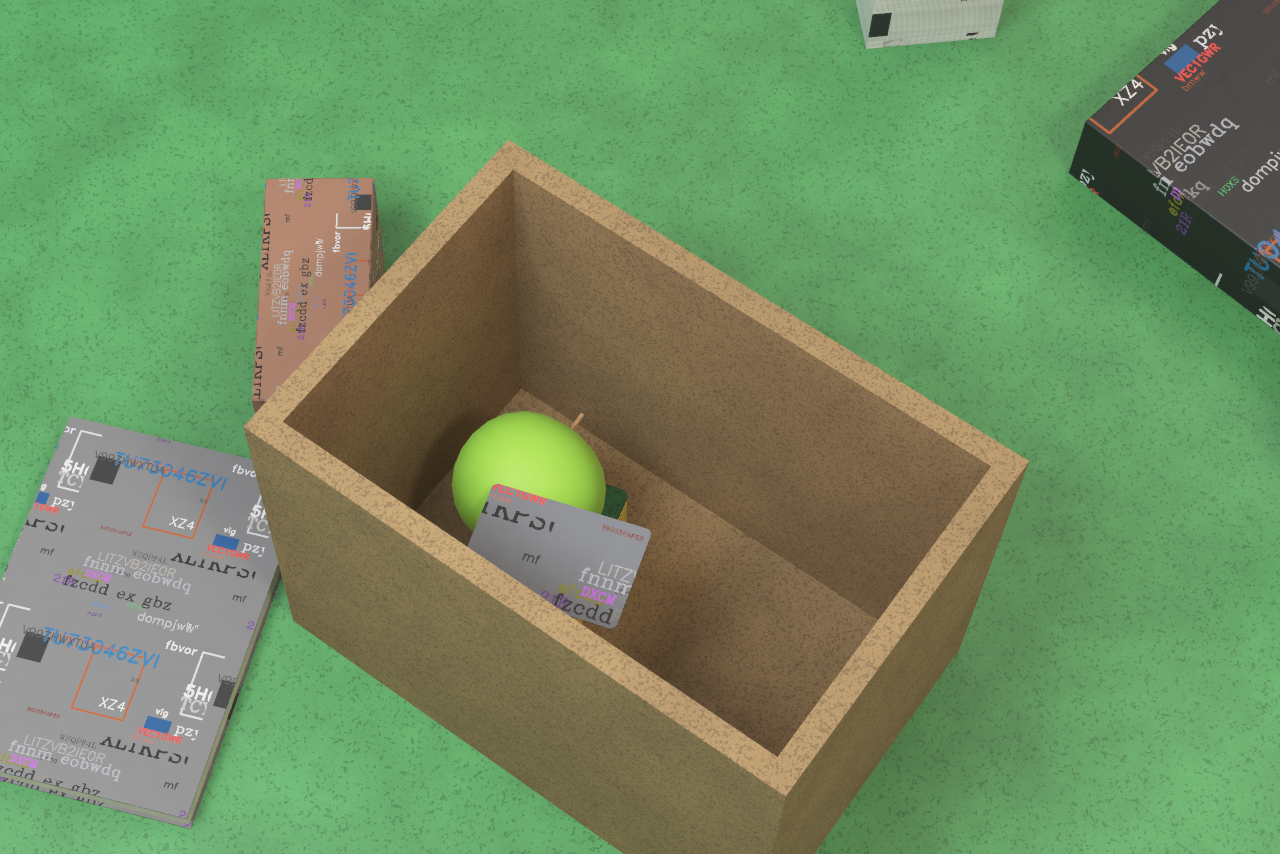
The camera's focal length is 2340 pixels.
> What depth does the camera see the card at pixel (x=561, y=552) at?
1.16 m
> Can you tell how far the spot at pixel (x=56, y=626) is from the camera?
1.24 m
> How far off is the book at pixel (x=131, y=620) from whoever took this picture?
1.24 m
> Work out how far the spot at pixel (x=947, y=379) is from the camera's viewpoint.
1.35 m
